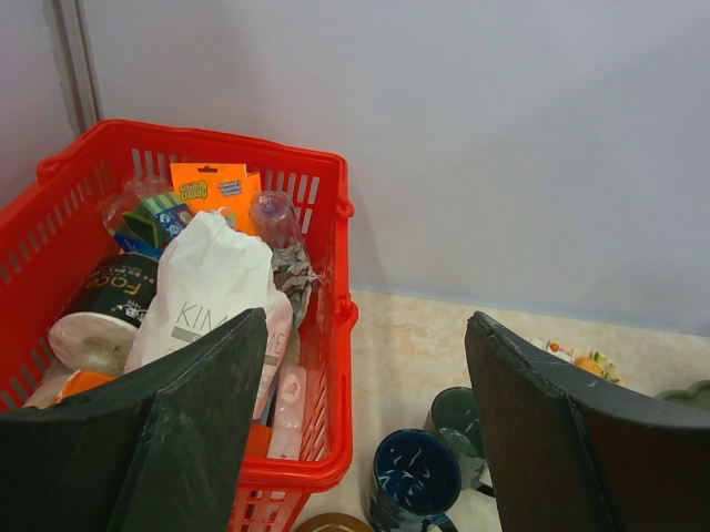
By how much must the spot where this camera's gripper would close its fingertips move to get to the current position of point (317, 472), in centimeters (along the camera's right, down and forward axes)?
(-2.5, 9.8, 9.7)

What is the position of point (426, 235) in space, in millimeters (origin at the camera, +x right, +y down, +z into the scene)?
(106, -50, 701)

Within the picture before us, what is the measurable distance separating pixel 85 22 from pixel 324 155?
1.039ft

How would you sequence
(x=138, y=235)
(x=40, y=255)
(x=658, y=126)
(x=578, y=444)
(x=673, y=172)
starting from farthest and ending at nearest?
(x=673, y=172)
(x=658, y=126)
(x=138, y=235)
(x=40, y=255)
(x=578, y=444)

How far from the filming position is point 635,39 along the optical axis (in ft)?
1.723

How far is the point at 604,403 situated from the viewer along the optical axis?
7.3 centimetres

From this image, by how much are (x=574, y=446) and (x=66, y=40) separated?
64.1 cm

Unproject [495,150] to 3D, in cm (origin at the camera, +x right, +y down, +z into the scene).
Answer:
(19.1, -16.5, 61.2)

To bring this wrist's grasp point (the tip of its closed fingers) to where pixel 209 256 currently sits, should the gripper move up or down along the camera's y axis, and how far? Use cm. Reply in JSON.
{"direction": "up", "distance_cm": 2.8}

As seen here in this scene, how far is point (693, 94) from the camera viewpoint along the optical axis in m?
0.566

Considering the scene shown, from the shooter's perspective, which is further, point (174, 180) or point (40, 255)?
point (174, 180)

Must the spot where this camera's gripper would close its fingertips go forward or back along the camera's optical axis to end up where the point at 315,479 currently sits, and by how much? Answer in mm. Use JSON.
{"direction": "forward", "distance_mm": 95}

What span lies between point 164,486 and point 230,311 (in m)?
0.293

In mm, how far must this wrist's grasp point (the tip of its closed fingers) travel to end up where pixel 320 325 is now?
315

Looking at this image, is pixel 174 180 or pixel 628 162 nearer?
pixel 174 180

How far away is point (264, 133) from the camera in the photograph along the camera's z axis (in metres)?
0.594

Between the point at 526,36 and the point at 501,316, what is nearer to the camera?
the point at 526,36

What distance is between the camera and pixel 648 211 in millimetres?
674

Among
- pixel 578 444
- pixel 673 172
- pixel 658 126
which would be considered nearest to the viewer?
pixel 578 444

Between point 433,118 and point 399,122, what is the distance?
45 millimetres

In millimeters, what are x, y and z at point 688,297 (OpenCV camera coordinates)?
(602, 57, 787)

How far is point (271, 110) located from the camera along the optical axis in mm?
575

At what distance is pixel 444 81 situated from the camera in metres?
0.553

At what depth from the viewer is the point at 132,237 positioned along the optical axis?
510 mm

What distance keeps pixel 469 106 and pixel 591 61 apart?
0.515ft

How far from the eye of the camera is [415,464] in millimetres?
473

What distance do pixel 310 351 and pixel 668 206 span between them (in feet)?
1.963
